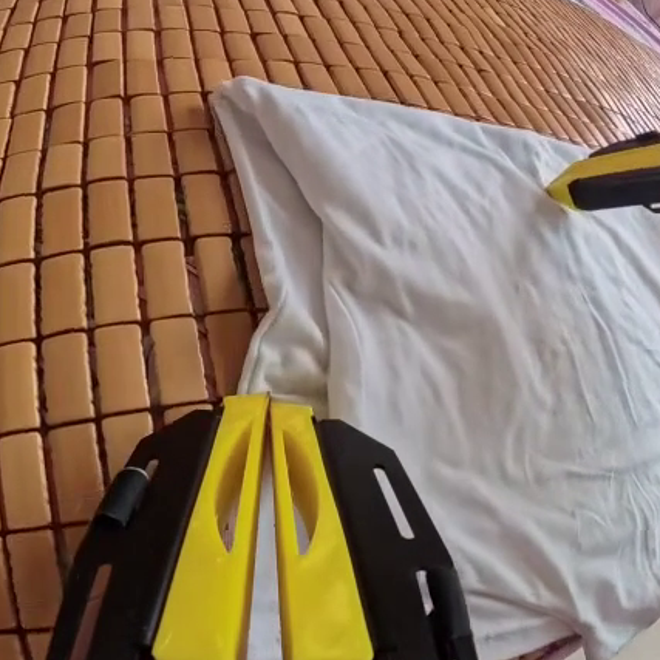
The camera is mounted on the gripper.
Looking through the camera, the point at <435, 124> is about 0.268 meters away.
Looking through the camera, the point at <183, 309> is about 0.171 meters away.
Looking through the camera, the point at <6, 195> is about 0.169 meters away.
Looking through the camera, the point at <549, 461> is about 0.192 meters away.
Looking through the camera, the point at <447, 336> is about 0.204 meters away.
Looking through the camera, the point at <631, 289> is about 0.269 meters away.
